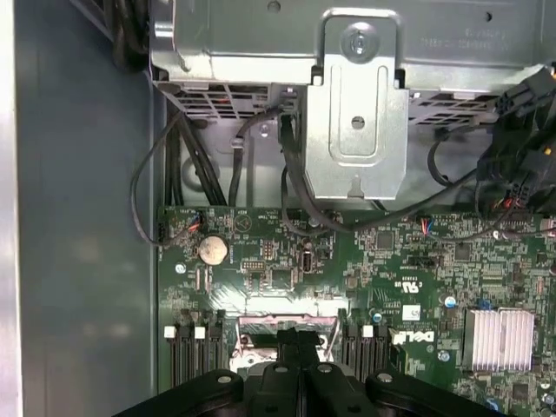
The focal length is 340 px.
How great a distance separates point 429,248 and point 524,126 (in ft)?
0.346

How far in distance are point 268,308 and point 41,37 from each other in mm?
202

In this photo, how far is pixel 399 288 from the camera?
9.98 inches

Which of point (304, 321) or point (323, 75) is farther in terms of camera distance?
point (304, 321)

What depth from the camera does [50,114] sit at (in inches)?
4.93

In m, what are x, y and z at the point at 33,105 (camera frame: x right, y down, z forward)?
(-0.083, -0.036, 0.115)

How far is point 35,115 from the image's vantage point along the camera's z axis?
116 millimetres

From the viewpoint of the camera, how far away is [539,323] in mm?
258

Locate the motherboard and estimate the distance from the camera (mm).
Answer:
(347, 261), 251 mm

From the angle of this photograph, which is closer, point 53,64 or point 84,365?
point 53,64

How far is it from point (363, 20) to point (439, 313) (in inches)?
8.17

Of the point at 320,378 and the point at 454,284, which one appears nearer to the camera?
the point at 320,378

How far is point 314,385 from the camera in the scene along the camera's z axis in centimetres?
10.2

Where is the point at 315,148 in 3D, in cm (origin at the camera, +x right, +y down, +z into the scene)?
(1.8, -3.0, 16.3)

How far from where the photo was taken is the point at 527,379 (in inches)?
10.29

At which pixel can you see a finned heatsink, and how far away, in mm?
(503, 337), 249 mm

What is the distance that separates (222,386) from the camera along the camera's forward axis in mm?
102

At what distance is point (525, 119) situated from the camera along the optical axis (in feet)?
0.579

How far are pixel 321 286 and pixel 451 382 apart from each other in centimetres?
12.7
